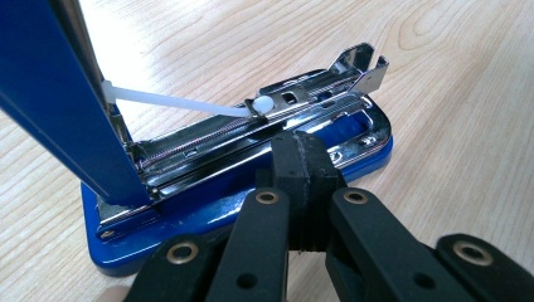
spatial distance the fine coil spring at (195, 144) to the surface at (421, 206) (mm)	93
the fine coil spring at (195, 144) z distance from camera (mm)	98
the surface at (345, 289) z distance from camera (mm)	61
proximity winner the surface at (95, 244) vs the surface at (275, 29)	surface at (95, 244)
